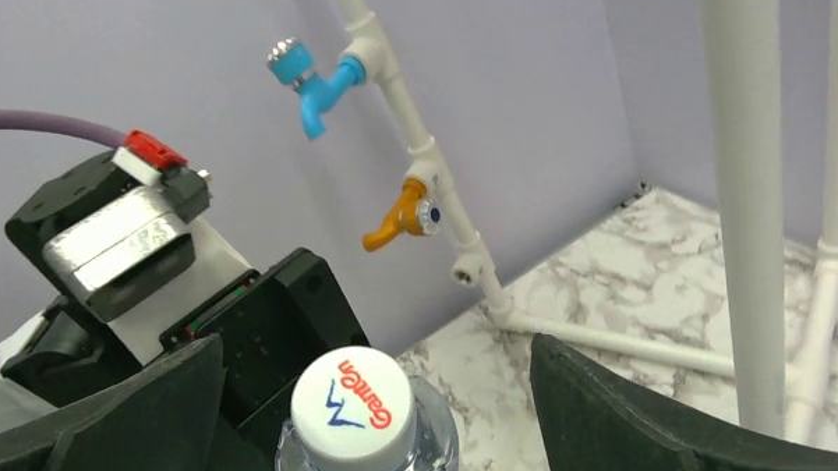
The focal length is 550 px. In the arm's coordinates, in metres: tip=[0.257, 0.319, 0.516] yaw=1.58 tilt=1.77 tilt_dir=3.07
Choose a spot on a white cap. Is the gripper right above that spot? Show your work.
White cap: pixel (350, 415)
Going straight down, the gripper lands at: (404, 397)
Gap right in the picture ~ -0.006 m
Gap up in the picture ~ -0.020 m
Picture right, in the arm's axes = (cos(yaw), sin(yaw)) = (cos(1.58), sin(1.58)) = (-0.009, 1.000)
Picture up, in the arm's axes = (-sin(yaw), cos(yaw)) = (-1.000, -0.009)
Move = gap right * picture right + gap up * picture up = -0.006 * (-0.009, 1.000) + (-0.020) * (-1.000, -0.009) = (0.020, -0.006) m
Goal = tip + move = (0.257, 0.319) + (0.020, -0.006) = (0.277, 0.313) m
Distance to move = sqrt(0.020**2 + (-0.006)**2) = 0.021 m
Lined up (within 0.02 m)? 0.021 >= 0.02, so no
